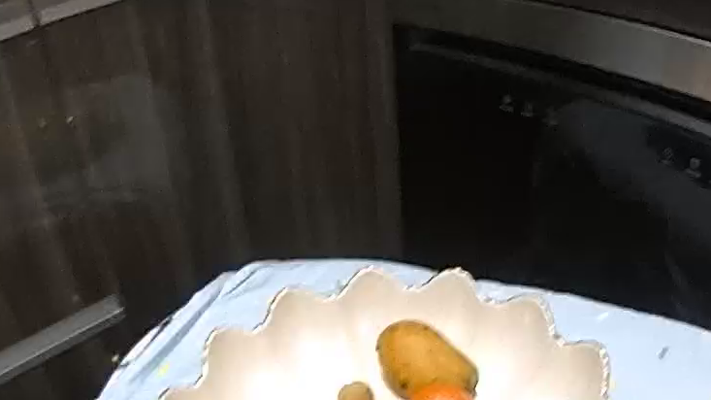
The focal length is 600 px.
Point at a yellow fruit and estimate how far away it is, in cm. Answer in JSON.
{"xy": [415, 356], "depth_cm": 39.5}
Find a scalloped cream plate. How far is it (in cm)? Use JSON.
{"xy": [312, 343], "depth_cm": 42.6}
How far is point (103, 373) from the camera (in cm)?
66.9
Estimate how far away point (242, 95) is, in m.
0.642
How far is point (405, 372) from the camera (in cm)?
39.5
